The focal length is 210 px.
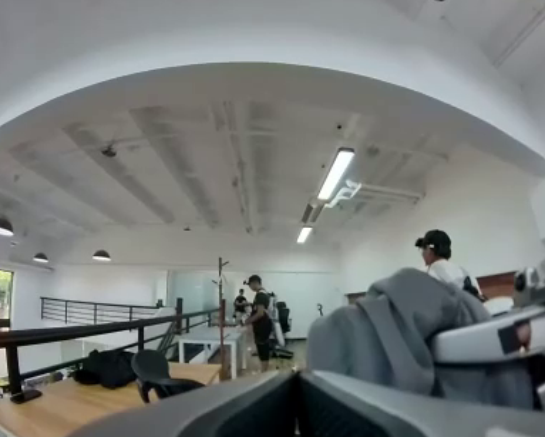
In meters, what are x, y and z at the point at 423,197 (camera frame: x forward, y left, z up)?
(3.142, -2.489, 0.450)

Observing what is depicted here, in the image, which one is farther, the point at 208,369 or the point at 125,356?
the point at 208,369

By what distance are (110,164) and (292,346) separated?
617.5 centimetres

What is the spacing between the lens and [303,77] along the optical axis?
96.1 cm

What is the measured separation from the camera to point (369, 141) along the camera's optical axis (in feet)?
8.650

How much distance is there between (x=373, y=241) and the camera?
4757 mm

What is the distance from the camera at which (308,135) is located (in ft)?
9.751

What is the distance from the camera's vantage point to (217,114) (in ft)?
9.204

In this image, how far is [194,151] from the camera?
381.6 cm

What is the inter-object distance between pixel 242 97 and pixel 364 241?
4.992 m

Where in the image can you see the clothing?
[400,326]

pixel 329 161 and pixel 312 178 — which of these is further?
pixel 312 178

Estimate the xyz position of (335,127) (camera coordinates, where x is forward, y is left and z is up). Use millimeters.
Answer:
(2973, -862, 1327)

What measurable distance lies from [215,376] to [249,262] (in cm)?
556.7

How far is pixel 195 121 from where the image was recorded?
3.139 m

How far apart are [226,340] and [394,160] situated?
3641 mm

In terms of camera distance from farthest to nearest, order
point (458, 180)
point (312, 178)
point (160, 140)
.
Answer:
point (312, 178), point (160, 140), point (458, 180)

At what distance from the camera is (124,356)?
0.985 metres
